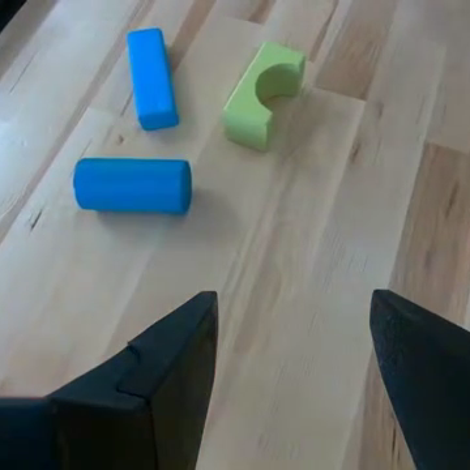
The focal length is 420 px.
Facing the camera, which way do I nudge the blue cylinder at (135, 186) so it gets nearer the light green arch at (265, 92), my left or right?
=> left
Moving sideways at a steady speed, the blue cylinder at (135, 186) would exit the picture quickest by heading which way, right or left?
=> left
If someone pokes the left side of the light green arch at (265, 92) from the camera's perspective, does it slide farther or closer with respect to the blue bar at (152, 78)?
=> farther
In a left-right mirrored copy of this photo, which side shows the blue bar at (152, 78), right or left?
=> right
